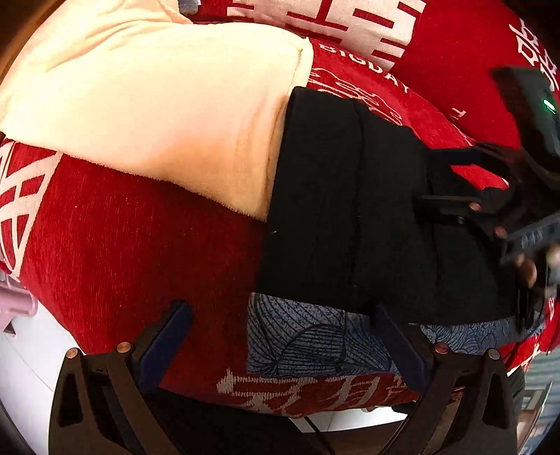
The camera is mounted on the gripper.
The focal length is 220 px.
### Assess if the spot at 391,74 is at a larger distance from the camera than the spot at 132,310. Return a boolean.
true

### How much distance lies between the spot at 334,75 and the spot at 346,392, point to point, in inches?
approx. 12.5 inches

### Can you tell how far the spot at 316,73 is from the camera, in inches?
approx. 7.4 inches

### What distance is there between the spot at 227,314 and the spot at 391,74, in inches?
approx. 19.9 inches

### distance from camera to the spot at 334,75, in inches?
approx. 7.9 inches

### What's the as-the-crow-flies distance from the spot at 316,73 to the spot at 132,310, in inches?
approx. 10.7 inches

### The spot at 320,379: more than 2.2 inches from the lens or not? Return a boolean.
true

